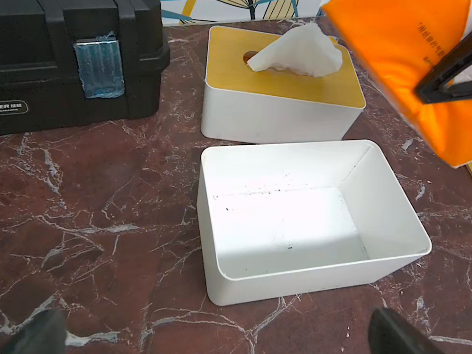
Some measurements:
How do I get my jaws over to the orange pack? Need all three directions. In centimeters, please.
right 10.7 / up 6.7 / forward 13.5
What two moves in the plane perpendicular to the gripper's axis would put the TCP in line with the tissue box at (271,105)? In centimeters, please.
right 7.2 / down 5.9
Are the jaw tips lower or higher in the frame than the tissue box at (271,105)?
lower
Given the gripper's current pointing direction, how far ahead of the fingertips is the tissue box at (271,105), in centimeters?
32.3
